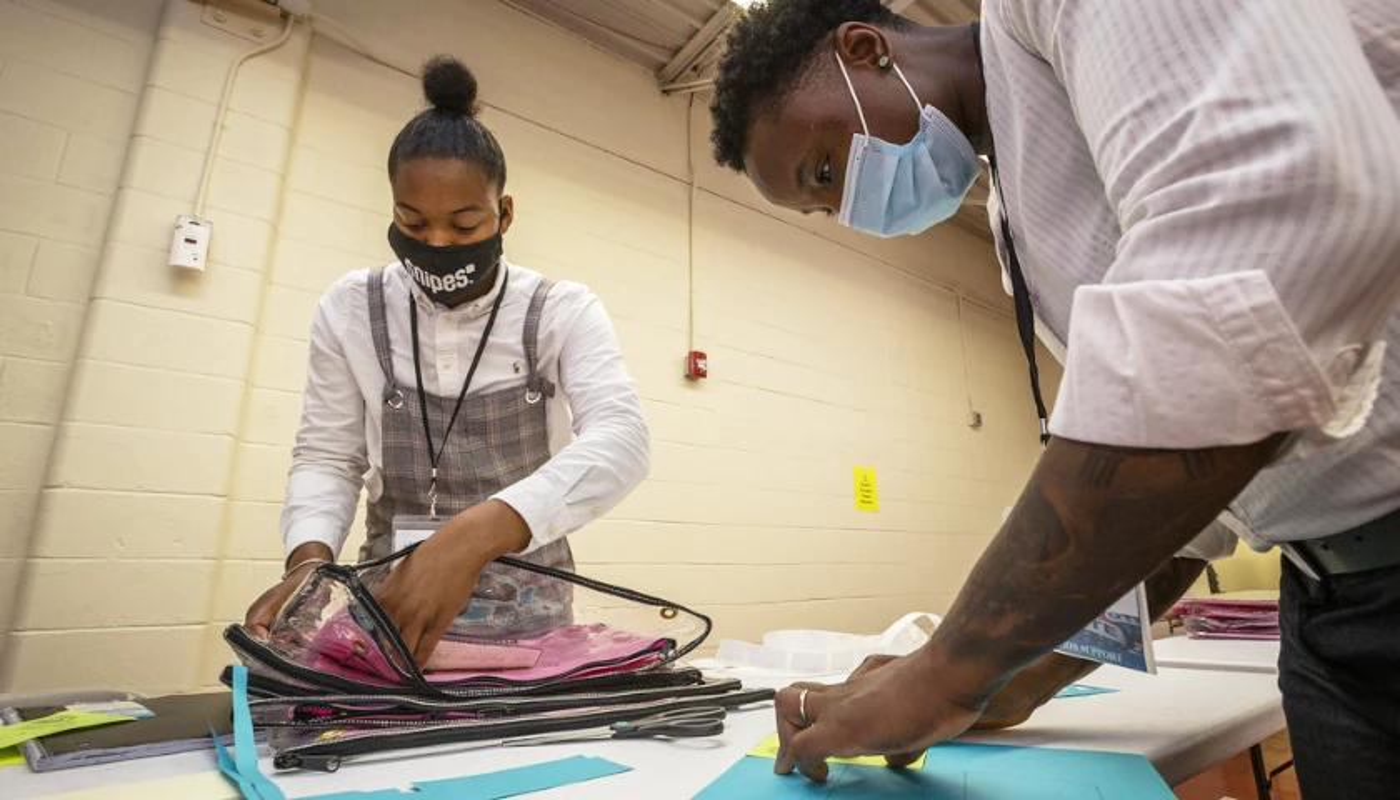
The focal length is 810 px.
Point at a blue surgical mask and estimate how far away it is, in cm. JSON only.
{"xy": [905, 174], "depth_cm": 63.5}
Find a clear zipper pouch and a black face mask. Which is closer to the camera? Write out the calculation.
Clear zipper pouch: at (475, 644), depth ≈ 66.1 cm
Black face mask: at (447, 265), depth ≈ 91.2 cm
Depths: 66.1 < 91.2
Closer: clear zipper pouch
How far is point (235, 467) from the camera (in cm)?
123.4
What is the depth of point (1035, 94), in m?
0.456
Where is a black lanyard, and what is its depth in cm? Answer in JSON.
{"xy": [1015, 272], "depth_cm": 55.7}
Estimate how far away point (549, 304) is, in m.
0.992
